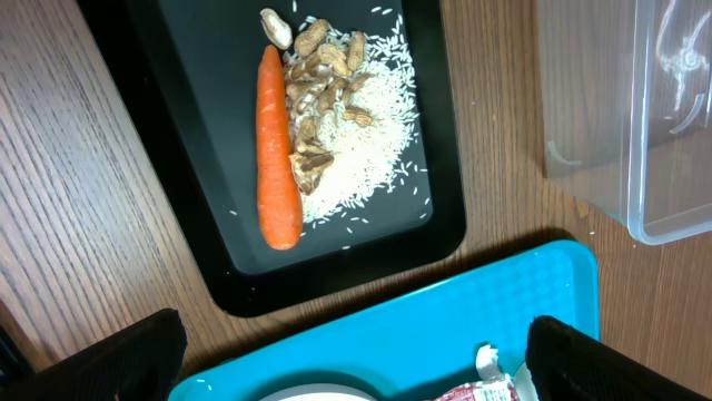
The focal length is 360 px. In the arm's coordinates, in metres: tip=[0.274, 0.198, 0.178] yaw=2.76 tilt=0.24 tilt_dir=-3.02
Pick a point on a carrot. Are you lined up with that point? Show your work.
Carrot: pixel (278, 193)
Spot straight below the gripper: (307, 175)
Error right in the picture ≈ -0.019 m
Error up in the picture ≈ -0.012 m
Picture right, in the arm's axes = (cos(yaw), sin(yaw)) = (cos(2.76), sin(2.76)) = (-0.928, 0.372)
Picture up, in the arm's axes = (-sin(yaw), cos(yaw)) = (-0.372, -0.928)
Move = error right × picture right + error up × picture up = -0.019 × (-0.928, 0.372) + (-0.012) × (-0.372, -0.928) = (0.022, 0.004) m
Goal = tip + move = (0.274, 0.198) + (0.022, 0.004) = (0.296, 0.202) m
Length of the move = √(0.022² + 0.004²) = 0.022 m
Lined up (within 0.02 m)? 0.022 ≥ 0.02, so no
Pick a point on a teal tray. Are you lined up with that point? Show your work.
Teal tray: pixel (394, 351)
Spot straight below the gripper: (307, 175)
Error right in the picture ≈ 0.078 m
Error up in the picture ≈ -0.186 m
Picture right, in the arm's axes = (cos(yaw), sin(yaw)) = (cos(2.76), sin(2.76)) = (-0.928, 0.372)
Picture up, in the arm's axes = (-sin(yaw), cos(yaw)) = (-0.372, -0.928)
Move = error right × picture right + error up × picture up = 0.078 × (-0.928, 0.372) + (-0.186) × (-0.372, -0.928) = (-0.003, 0.202) m
Goal = tip + move = (0.274, 0.198) + (-0.003, 0.202) = (0.271, 0.400) m
Length of the move = √((-0.003)² + 0.202²) = 0.202 m
Lined up (within 0.02 m)? 0.202 ≥ 0.02, so no
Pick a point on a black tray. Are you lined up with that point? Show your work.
Black tray: pixel (189, 94)
Spot straight below the gripper: (307, 175)
Error right in the picture ≈ -0.072 m
Error up in the picture ≈ 0.051 m
Picture right, in the arm's axes = (cos(yaw), sin(yaw)) = (cos(2.76), sin(2.76)) = (-0.928, 0.372)
Picture up, in the arm's axes = (-sin(yaw), cos(yaw)) = (-0.372, -0.928)
Move = error right × picture right + error up × picture up = -0.072 × (-0.928, 0.372) + 0.051 × (-0.372, -0.928) = (0.048, -0.074) m
Goal = tip + move = (0.274, 0.198) + (0.048, -0.074) = (0.322, 0.124) m
Length of the move = √(0.048² + (-0.074)²) = 0.088 m
Lined up (within 0.02 m)? 0.088 ≥ 0.02, so no
